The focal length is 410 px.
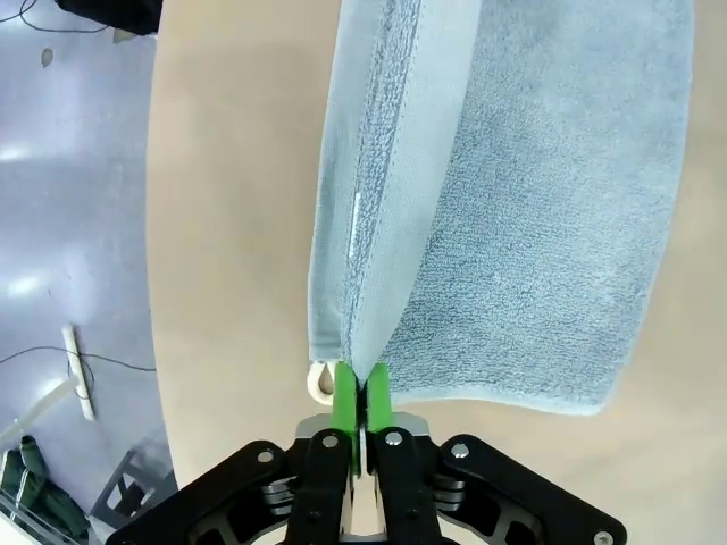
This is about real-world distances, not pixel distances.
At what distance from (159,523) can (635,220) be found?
21.4 centimetres

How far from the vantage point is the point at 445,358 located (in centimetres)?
19.7

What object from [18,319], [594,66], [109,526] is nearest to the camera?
[594,66]

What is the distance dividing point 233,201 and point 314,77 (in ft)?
0.240

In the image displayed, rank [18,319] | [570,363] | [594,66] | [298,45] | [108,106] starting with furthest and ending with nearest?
[18,319], [108,106], [570,363], [298,45], [594,66]

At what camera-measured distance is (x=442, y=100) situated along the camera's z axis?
15.1cm

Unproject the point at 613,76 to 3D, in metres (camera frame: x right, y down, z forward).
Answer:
(0.112, -0.091, 0.143)

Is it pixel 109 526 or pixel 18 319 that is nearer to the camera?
pixel 109 526

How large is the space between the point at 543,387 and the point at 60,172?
1.686 m

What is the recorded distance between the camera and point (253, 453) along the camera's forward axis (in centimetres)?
9.8

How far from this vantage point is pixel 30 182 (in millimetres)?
1281

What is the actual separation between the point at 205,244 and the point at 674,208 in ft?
0.797

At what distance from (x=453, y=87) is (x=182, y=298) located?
7.13 inches

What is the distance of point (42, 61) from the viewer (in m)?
1.092

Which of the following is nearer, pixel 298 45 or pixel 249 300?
pixel 298 45

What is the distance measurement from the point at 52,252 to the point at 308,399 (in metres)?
1.699

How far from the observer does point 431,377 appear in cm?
20.0

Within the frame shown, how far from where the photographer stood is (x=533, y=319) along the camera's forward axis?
0.186 meters

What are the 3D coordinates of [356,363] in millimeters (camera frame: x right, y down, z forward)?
(-2, 30, 147)

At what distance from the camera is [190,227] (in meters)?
0.208

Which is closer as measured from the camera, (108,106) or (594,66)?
(594,66)

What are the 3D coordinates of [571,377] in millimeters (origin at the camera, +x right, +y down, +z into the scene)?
(109, 50, 192)

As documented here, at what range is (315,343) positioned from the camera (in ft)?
0.698
